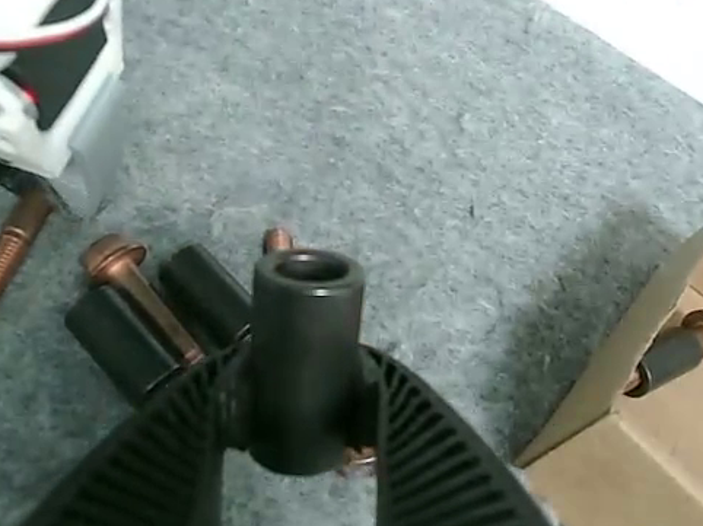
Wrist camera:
[request] In this image, which is closer: point (360,121) or the sleeve located at (307,311)?
[reply] The sleeve located at (307,311)
[request] I want to know how far point (54,432) is from the camera.
[reply] 17.2 centimetres
[request] What is the distance between the camera and point (677,366)?
[reply] 23.9 centimetres
[request] distance from camera to point (254,488)?
[reply] 18.0 centimetres
